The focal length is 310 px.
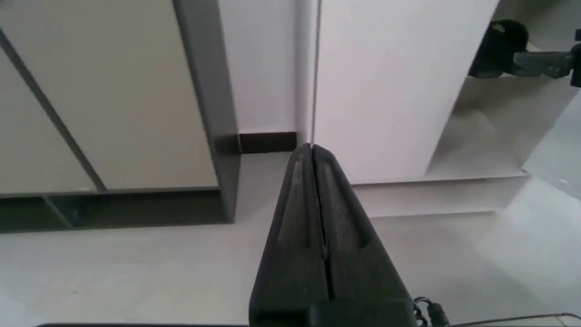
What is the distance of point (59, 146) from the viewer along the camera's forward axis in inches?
19.76

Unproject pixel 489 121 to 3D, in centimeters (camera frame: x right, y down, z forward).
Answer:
(46.4, -9.8, 71.5)

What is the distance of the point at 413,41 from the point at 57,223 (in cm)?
76.4

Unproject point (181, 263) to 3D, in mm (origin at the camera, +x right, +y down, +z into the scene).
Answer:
(-219, 202, 612)

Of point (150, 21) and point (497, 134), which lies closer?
point (150, 21)

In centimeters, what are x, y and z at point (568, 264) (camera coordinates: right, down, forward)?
(56.1, 20.5, 61.7)

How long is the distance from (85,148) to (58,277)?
0.939 ft

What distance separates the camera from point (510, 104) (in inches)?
25.62

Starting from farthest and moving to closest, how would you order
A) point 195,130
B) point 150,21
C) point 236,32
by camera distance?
point 236,32
point 195,130
point 150,21

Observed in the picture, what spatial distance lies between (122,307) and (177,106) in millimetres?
387

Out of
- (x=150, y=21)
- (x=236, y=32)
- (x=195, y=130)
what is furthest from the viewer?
(x=236, y=32)

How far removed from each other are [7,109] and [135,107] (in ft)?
0.616

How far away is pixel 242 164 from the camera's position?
811 millimetres

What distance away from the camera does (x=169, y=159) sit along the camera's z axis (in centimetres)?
53.4

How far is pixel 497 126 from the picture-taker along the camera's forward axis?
2.267 ft

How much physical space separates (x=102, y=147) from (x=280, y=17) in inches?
16.13

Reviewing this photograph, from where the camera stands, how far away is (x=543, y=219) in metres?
0.688

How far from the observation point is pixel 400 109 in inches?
19.11

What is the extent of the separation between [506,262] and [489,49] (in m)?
0.419

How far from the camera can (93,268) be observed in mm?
604

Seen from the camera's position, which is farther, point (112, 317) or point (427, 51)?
point (112, 317)

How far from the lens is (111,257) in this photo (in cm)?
62.0

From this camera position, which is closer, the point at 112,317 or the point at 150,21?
the point at 150,21
